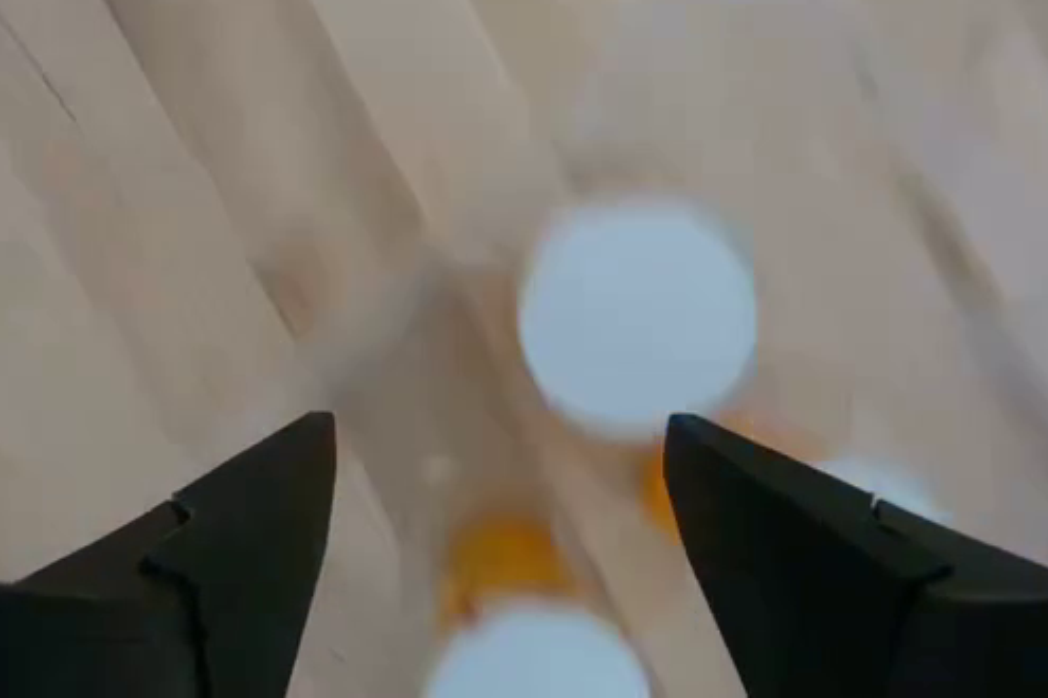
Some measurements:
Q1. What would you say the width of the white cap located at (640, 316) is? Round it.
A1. about 5 cm

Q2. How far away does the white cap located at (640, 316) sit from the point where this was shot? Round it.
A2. about 13 cm

